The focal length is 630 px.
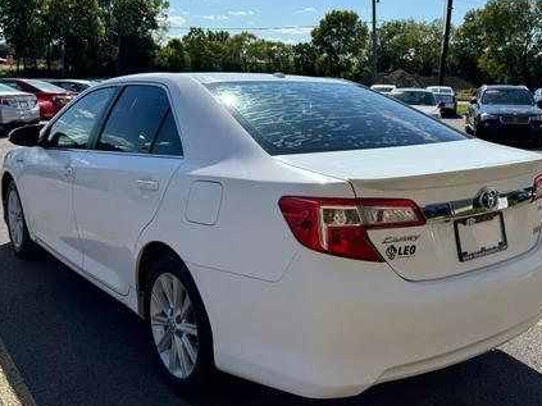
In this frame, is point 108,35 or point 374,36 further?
point 108,35

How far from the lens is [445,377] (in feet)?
11.5

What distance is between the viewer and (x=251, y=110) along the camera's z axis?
3292 millimetres

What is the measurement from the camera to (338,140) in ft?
10.4

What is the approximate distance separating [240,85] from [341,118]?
65 centimetres

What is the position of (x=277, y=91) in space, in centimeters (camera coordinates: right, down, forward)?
(4, -66, 371)

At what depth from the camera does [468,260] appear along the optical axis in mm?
2723

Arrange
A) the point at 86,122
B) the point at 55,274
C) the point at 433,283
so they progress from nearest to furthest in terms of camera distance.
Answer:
the point at 433,283 → the point at 86,122 → the point at 55,274

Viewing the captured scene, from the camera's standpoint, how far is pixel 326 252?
243 centimetres

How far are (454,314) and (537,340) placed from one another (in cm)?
165

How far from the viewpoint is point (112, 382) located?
348 centimetres

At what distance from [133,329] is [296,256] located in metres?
2.09

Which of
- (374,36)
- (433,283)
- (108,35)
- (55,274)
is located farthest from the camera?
(108,35)

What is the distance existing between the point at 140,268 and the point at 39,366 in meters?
0.86

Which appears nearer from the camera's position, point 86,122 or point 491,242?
point 491,242

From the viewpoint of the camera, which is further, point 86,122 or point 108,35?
point 108,35

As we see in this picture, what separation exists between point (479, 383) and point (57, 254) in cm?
311

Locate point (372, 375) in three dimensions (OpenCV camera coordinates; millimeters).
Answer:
(409, 698, 2514)

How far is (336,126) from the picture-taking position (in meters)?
3.34

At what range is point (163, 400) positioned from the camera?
10.7 ft

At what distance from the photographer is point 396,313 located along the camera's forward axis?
2488 mm

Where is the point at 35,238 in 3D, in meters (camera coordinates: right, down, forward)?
(-1.94, 0.30, 5.28)

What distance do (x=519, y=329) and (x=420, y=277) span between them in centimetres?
77
